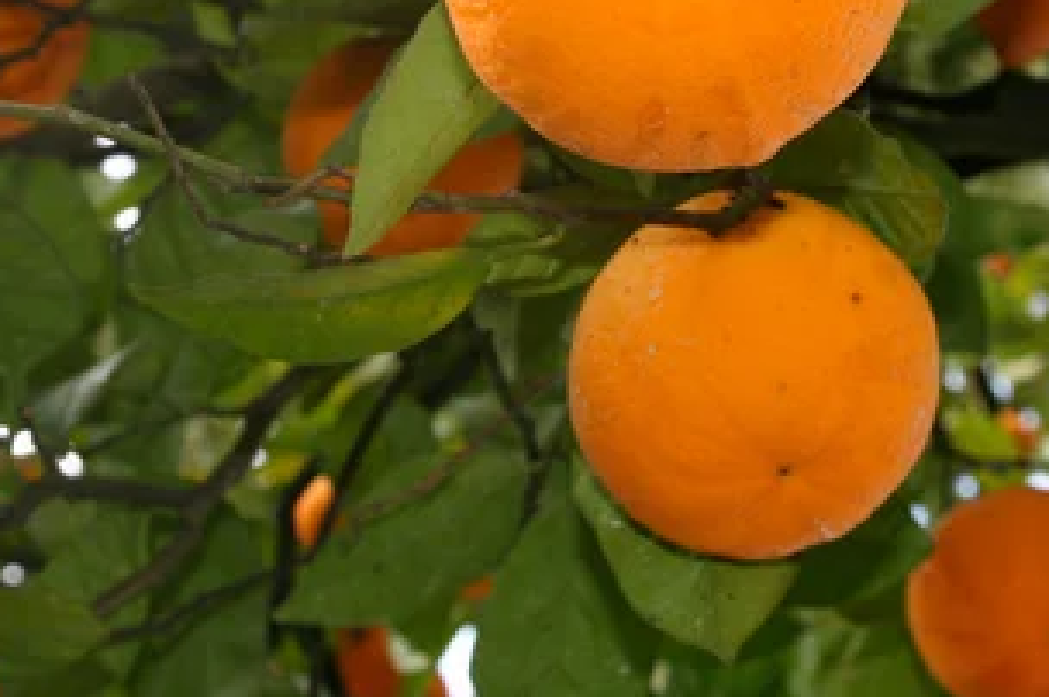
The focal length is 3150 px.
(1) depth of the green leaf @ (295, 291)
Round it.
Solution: 24in
